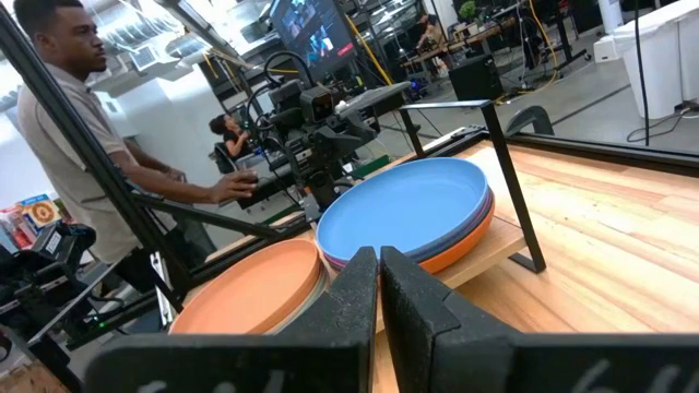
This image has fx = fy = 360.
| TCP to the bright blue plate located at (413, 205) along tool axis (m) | 0.275 |
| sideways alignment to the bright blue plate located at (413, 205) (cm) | 6.3 to the right |
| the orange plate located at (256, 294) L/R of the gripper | left |
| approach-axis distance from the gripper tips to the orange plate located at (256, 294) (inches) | 9.8 |
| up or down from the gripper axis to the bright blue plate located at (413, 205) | down |
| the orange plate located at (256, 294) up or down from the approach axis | down |
